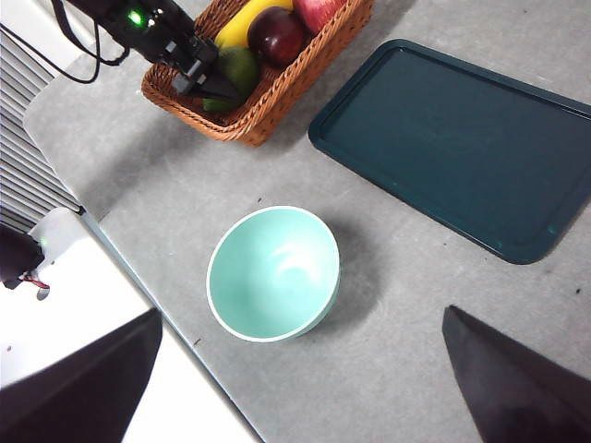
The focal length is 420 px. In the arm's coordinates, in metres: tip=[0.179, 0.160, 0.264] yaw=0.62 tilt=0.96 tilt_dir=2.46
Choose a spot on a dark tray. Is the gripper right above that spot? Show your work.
Dark tray: pixel (452, 138)
Spot straight below the gripper: (412, 412)
Offset right in the picture ≈ 0.071 m
Offset up in the picture ≈ 0.238 m
Picture right, in the arm's axes = (cos(yaw), sin(yaw)) = (cos(0.62), sin(0.62)) = (0.814, 0.581)
Picture up, in the arm's axes = (-sin(yaw), cos(yaw)) = (-0.581, 0.814)
Move = offset right * picture right + offset up * picture up = 0.071 * (0.814, 0.581) + 0.238 * (-0.581, 0.814) = (-0.080, 0.235) m
Target = tip + move = (0.179, 0.160) + (-0.080, 0.235) = (0.099, 0.395) m
Distance to move = sqrt((-0.080)^2 + 0.235^2) = 0.248 m
Lined up (within 0.02 m)? 0.248 >= 0.02, so no
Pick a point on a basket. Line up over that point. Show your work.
Basket: pixel (269, 114)
Spot straight below the gripper: (412, 412)
Offset right in the picture ≈ -0.107 m
Offset up in the picture ≈ 0.289 m
Picture right, in the arm's axes = (cos(yaw), sin(yaw)) = (cos(0.62), sin(0.62)) = (0.814, 0.581)
Picture up, in the arm's axes = (-sin(yaw), cos(yaw)) = (-0.581, 0.814)
Move = offset right * picture right + offset up * picture up = -0.107 * (0.814, 0.581) + 0.289 * (-0.581, 0.814) = (-0.255, 0.173) m
Target = tip + move = (0.179, 0.160) + (-0.255, 0.173) = (-0.076, 0.333) m
Distance to move = sqrt((-0.255)^2 + 0.173^2) = 0.308 m
Lined up already (within 0.02 m)? 0.308 >= 0.02, so no
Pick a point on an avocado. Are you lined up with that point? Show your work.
Avocado: pixel (238, 67)
Spot straight below the gripper: (412, 412)
Offset right in the picture ≈ -0.136 m
Offset up in the picture ≈ 0.344 m
Picture right, in the arm's axes = (cos(yaw), sin(yaw)) = (cos(0.62), sin(0.62)) = (0.814, 0.581)
Picture up, in the arm's axes = (-sin(yaw), cos(yaw)) = (-0.581, 0.814)
Move = offset right * picture right + offset up * picture up = -0.136 * (0.814, 0.581) + 0.344 * (-0.581, 0.814) = (-0.311, 0.201) m
Target = tip + move = (0.179, 0.160) + (-0.311, 0.201) = (-0.132, 0.361) m
Distance to move = sqrt((-0.311)^2 + 0.201^2) = 0.370 m
Lined up (within 0.02 m)? 0.370 >= 0.02, so no
